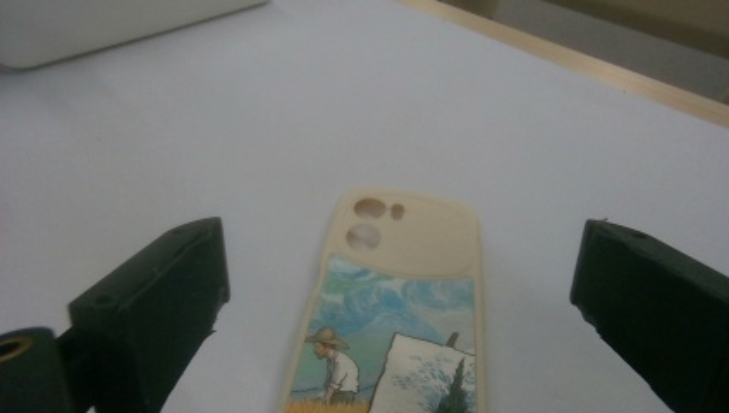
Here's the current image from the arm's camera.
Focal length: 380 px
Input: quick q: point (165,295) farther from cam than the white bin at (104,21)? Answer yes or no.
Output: No.
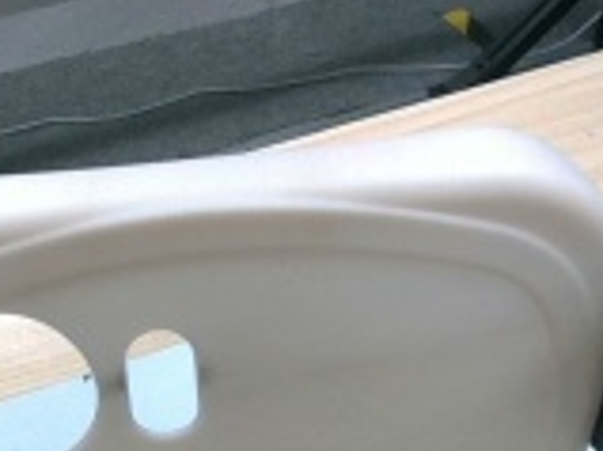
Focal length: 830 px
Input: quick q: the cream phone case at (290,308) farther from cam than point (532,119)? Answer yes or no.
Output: No.
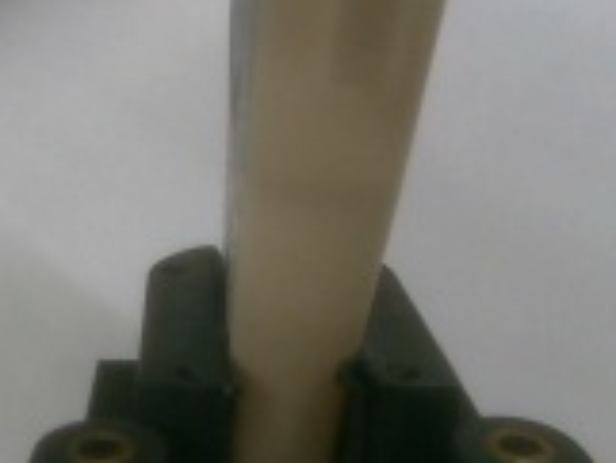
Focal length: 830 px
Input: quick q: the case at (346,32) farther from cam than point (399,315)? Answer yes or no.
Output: No.
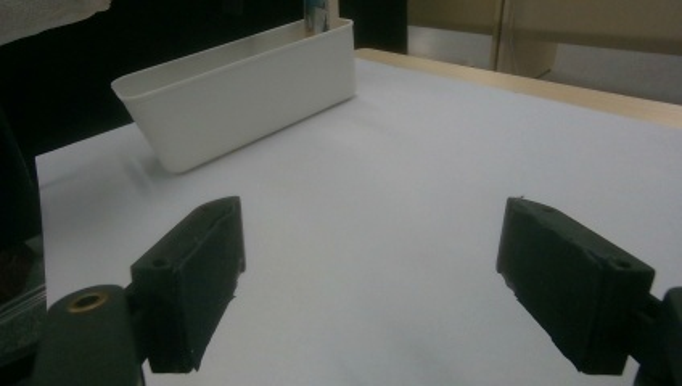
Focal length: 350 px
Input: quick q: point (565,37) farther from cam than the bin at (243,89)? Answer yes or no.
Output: Yes.
